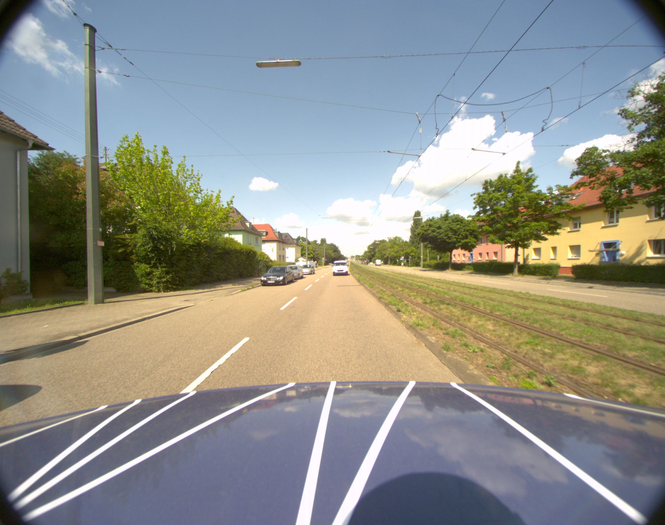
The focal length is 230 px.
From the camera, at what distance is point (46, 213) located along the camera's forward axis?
10.8 metres

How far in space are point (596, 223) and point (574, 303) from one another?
20.0 metres

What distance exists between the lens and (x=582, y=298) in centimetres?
1126

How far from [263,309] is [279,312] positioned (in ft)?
3.20

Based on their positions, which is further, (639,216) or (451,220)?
(451,220)

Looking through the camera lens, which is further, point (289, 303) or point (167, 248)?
point (167, 248)

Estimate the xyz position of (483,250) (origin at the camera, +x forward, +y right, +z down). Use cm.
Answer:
(4350, 2799, -277)

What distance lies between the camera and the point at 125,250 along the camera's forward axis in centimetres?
1235

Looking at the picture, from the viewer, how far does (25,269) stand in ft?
32.7

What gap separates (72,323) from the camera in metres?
6.82

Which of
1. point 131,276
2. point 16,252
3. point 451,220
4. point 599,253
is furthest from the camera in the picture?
point 451,220

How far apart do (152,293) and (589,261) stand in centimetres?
3603

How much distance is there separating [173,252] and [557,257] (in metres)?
36.4

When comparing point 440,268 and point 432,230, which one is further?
point 440,268

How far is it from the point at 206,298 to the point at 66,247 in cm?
752

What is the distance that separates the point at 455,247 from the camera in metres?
37.4

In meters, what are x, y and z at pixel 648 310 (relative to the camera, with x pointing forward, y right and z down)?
(8.44, 11.38, 1.63)

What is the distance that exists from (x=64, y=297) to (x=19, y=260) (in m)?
2.65

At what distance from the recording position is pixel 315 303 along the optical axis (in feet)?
31.9

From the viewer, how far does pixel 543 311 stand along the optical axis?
7.48 meters

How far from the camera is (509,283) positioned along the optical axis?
19.9 meters

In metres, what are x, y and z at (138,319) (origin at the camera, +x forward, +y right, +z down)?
(7.34, -6.13, 1.70)

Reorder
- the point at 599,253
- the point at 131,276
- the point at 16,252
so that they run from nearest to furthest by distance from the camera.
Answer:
1. the point at 16,252
2. the point at 131,276
3. the point at 599,253
